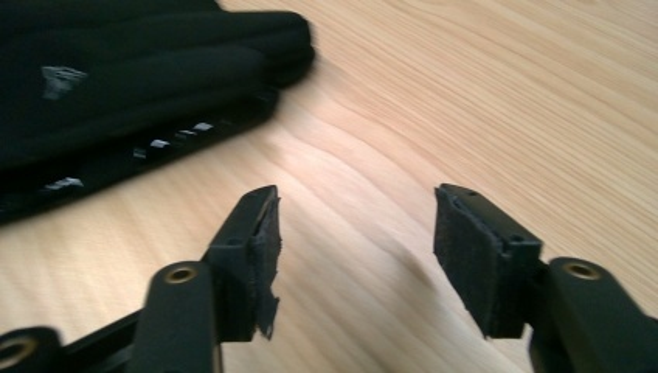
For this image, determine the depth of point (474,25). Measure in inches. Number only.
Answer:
7.5
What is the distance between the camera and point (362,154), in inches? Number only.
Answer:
5.6
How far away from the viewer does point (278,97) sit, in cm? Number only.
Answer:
15.7
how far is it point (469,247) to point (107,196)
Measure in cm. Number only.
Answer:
13.1
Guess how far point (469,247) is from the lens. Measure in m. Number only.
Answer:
0.079
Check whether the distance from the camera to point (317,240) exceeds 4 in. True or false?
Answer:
true
